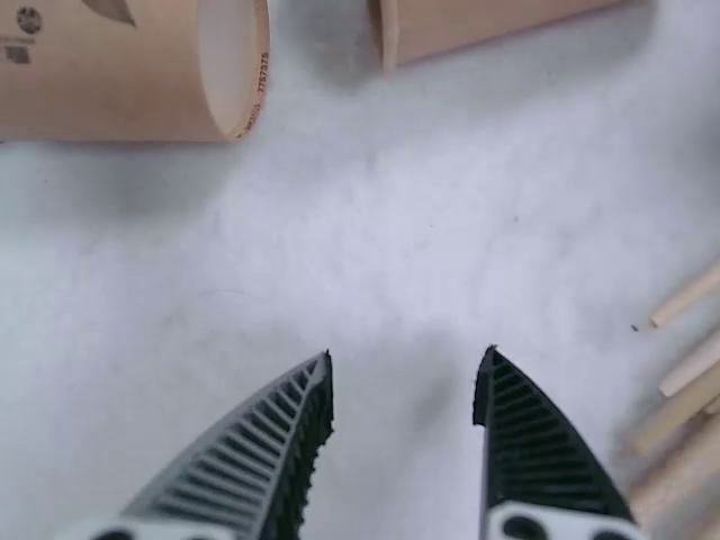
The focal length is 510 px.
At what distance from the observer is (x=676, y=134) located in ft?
0.550

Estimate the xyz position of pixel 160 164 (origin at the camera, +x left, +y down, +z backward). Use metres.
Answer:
(0.076, -0.040, -0.194)

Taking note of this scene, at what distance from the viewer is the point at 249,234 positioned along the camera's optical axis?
189 mm

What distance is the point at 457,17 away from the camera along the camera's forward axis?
160 millimetres

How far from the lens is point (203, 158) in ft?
0.631

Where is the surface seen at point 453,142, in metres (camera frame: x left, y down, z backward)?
(-0.034, -0.046, -0.183)

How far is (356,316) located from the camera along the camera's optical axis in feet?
0.587

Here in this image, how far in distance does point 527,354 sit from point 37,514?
0.603 feet

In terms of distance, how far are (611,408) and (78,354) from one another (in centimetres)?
18.9

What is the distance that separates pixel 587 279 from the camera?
168 mm

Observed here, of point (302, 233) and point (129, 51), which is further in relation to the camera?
point (302, 233)

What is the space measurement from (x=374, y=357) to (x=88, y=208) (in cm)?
12.6

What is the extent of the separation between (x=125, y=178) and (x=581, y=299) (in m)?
0.172

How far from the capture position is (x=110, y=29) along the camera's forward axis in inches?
5.18

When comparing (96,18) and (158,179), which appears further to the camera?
(158,179)

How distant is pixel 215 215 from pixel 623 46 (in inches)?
6.17

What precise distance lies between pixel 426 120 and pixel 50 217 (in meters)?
0.153

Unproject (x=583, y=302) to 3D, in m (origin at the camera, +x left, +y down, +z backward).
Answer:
(-0.073, 0.011, -0.168)

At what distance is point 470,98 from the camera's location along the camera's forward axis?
0.602 ft

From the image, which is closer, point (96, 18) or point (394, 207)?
point (96, 18)

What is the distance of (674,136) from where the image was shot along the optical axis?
0.550 ft
